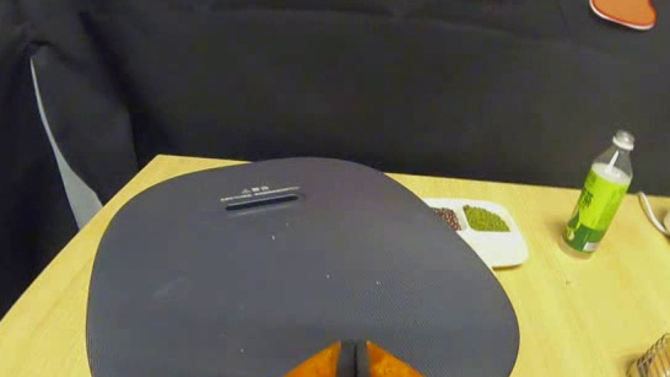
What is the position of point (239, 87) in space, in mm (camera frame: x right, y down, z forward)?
(-178, -212, 695)

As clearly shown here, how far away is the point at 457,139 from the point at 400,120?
0.365 ft

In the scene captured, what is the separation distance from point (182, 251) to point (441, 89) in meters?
0.55

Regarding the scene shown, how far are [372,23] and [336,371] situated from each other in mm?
591

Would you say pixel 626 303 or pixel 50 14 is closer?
pixel 626 303

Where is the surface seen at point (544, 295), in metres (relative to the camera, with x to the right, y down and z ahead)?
(0.260, 0.153, 0.424)

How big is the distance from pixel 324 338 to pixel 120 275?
0.13 m

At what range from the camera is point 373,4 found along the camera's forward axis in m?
0.56

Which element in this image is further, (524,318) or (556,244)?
(556,244)

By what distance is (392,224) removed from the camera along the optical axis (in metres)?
0.24

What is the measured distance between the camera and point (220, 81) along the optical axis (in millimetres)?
695

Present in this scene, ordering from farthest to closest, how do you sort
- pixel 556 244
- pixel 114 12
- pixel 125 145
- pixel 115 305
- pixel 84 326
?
pixel 125 145, pixel 114 12, pixel 556 244, pixel 84 326, pixel 115 305

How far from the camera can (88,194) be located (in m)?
0.96

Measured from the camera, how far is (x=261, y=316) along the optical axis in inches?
7.15

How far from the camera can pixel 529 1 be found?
1.681 ft

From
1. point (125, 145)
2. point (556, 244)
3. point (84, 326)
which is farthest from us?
point (125, 145)

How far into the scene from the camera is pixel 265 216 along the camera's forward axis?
0.26 meters

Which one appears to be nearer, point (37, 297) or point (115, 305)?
point (115, 305)

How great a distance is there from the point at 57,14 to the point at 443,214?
0.96m

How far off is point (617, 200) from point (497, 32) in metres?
0.35

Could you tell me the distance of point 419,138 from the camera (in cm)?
69.5

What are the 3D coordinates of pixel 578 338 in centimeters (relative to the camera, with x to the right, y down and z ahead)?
(27.6, 19.6, 35.5)

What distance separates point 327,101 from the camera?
2.229ft
